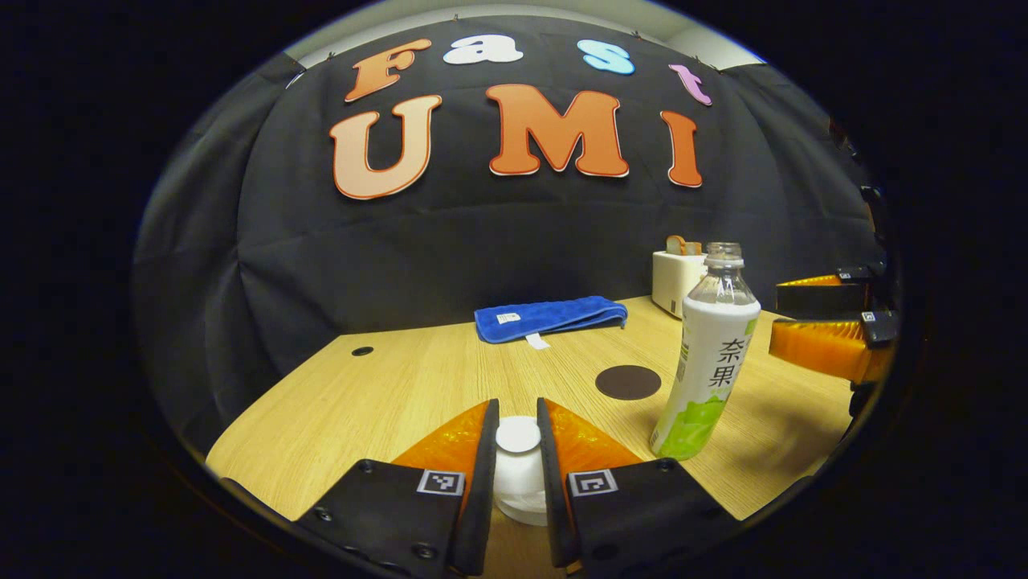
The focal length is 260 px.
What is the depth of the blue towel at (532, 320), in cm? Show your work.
Actual span ≈ 35.2 cm
Edges: (476, 327), (626, 309)
Apparent span = sqrt((626 - 476)^2 + (327 - 309)^2) = 151 px
Distance = focal length * actual span / apparent span = 260 * 35.2 / 151 = 60.6 cm
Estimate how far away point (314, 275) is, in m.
0.526
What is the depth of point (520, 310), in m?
0.632
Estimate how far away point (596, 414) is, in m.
0.274
